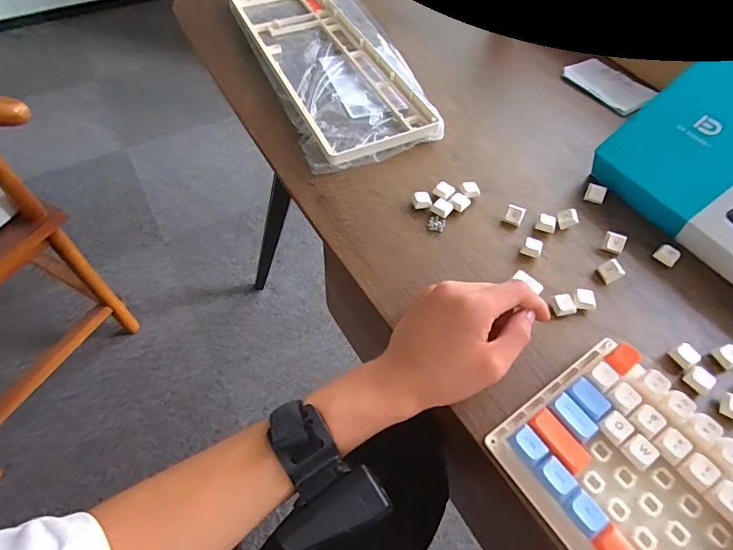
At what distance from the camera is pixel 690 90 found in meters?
0.423

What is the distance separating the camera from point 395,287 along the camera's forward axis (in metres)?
0.394

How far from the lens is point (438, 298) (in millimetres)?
311

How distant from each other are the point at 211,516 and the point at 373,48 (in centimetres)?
57.6

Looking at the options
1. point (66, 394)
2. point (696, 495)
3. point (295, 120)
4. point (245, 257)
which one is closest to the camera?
point (696, 495)

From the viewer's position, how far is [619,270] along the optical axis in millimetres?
396

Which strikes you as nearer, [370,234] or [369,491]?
[369,491]

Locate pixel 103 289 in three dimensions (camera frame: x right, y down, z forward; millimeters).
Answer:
(-605, 31, 1000)

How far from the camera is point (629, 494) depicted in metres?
0.290

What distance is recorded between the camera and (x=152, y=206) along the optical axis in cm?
142.0

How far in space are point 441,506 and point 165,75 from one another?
1.888 metres

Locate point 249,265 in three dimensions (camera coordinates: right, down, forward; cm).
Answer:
(-35.0, -2.9, 129.6)

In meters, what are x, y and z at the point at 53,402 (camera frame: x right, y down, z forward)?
(-0.748, 0.303, 1.046)

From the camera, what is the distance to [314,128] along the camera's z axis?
498 mm

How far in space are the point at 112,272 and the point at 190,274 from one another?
21.2 cm

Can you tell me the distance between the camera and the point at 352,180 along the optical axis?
1.536 ft

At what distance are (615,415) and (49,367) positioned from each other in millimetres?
1081

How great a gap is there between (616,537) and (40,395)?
3.959 feet

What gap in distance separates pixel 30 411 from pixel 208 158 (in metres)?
0.950

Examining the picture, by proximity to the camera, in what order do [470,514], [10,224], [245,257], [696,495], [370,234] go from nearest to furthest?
[696,495] < [370,234] < [470,514] < [10,224] < [245,257]

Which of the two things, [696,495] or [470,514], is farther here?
[470,514]

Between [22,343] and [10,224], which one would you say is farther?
[22,343]

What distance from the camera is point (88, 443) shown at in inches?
40.59
